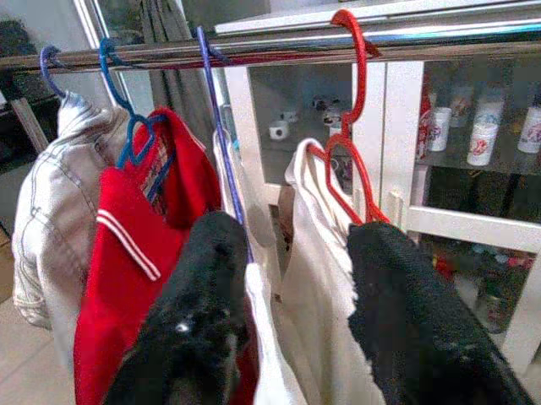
The camera sees pixel (111, 55) at a depth of 29.3 centimeters.
The camera sees pixel (161, 125) at a depth of 41.5 centimeters.
The camera sees pixel (205, 309) at a depth of 6.3 centimeters.
The camera sees pixel (408, 207) at a depth of 77.5 centimeters.
The camera sees pixel (381, 245) at a depth of 8.1 centimeters.
The camera sees pixel (100, 332) at a depth of 26.3 centimeters.
The estimated distance from pixel (100, 332) to pixel (77, 159) is 18.6 centimeters.
The direct distance between pixel (205, 309) and pixel (111, 55) works out to 29.9 centimeters.
